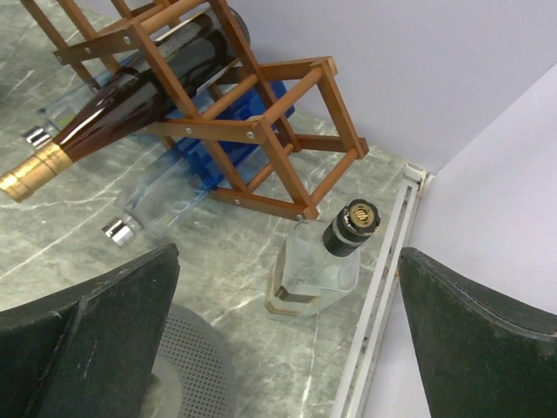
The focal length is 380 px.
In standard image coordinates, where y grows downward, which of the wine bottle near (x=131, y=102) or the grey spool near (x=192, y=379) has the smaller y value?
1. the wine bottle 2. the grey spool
1
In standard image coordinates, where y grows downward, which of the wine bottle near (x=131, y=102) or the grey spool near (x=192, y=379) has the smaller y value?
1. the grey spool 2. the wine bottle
2
